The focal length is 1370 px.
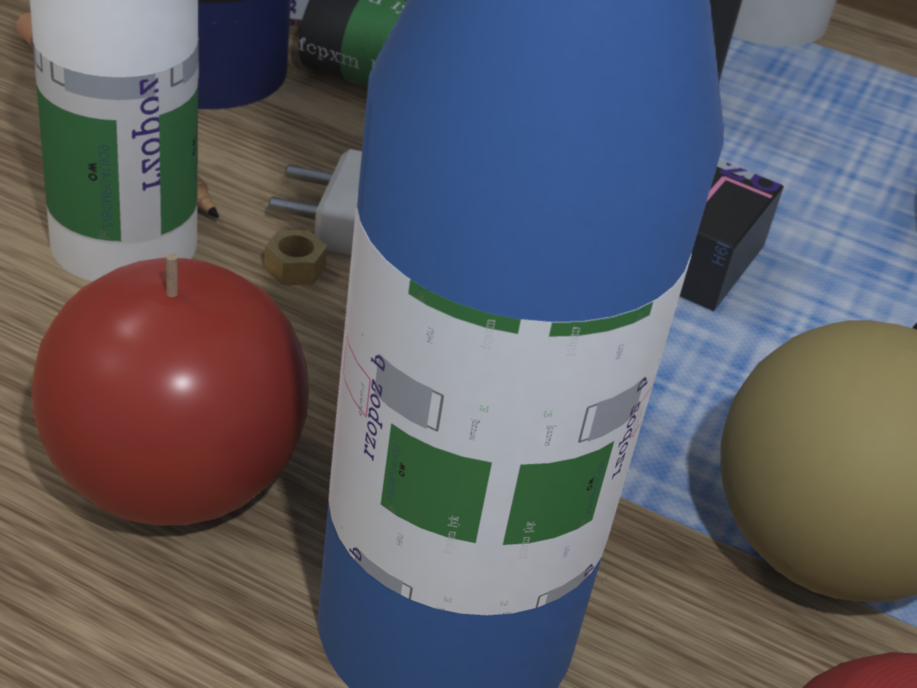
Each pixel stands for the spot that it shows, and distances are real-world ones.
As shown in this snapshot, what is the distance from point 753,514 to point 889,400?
0.041m

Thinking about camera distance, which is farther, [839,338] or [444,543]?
[839,338]

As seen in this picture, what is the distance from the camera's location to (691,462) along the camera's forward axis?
367 millimetres

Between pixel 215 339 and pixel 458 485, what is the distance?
7.8 cm

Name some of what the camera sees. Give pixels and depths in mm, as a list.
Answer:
- nut (295, 257): 400 mm

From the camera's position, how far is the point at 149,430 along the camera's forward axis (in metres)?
0.290

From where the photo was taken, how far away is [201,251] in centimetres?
41.0

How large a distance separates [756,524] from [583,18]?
0.156 meters

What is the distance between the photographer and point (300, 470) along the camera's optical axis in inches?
13.66

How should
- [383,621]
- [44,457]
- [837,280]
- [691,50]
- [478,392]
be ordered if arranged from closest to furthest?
1. [691,50]
2. [478,392]
3. [383,621]
4. [44,457]
5. [837,280]

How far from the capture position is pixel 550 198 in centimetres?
20.5

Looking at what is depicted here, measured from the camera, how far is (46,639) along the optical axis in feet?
0.980

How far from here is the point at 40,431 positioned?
30.7 centimetres

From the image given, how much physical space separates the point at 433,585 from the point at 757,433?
0.090 m

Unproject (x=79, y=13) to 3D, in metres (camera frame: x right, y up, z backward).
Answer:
(-0.094, 0.082, -0.341)

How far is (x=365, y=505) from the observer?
26.3cm

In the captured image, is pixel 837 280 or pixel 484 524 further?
pixel 837 280

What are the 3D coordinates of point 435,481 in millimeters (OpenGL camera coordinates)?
(-4, -25, -247)
